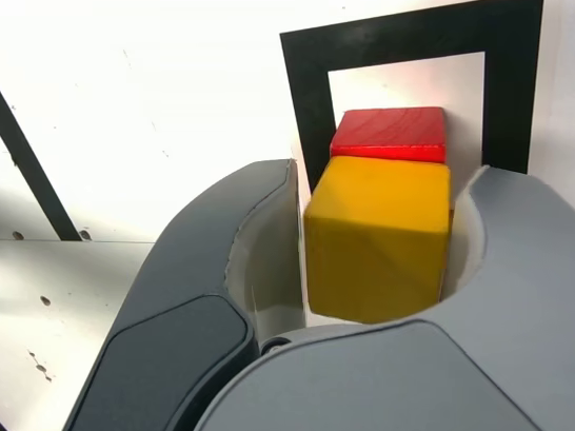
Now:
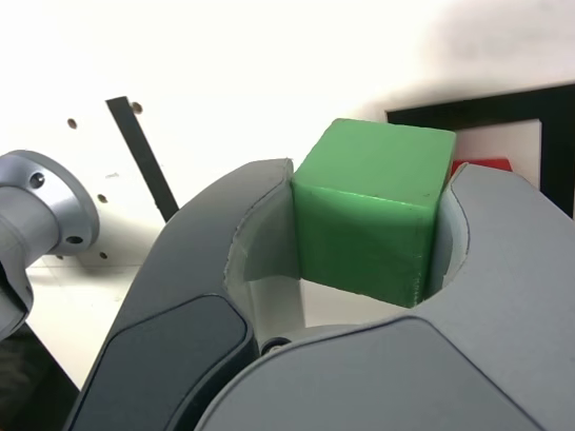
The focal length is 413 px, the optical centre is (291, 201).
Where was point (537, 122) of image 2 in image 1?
[481, 57]
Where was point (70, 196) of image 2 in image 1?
out of view
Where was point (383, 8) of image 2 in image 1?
out of view
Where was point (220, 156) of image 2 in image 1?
[80, 95]
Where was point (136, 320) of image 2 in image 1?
on the gripper
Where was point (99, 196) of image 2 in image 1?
out of view
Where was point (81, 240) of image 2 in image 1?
out of view
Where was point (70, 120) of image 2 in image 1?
out of view
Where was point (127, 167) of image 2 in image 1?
out of view
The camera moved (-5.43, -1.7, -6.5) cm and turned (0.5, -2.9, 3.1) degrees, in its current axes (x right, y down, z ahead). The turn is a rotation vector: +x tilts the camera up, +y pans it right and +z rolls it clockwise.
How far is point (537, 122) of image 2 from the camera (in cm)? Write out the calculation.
Same point in image 1: (481, 57)
Lens distortion: small
Corrected for the turn = (481, 57) rotated by (-0.5, 2.9, -3.1) degrees = (498, 47)
Disparity in y = 47 - 122 = -75 px
Pixels from centre = 47 - 201 = -154 px
Depth = (focal length * move down - pixels from centre * move ahead) / disparity = (413 * (-1.7) - (-154) * (-6.5)) / (-75) = (-702.1 - 1001) / (-75) = -1703.1 / (-75) = 22.7 cm
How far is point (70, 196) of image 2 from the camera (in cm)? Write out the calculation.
Same point in image 1: out of view, so can't triangulate
Estimated depth ~ 33.9 cm
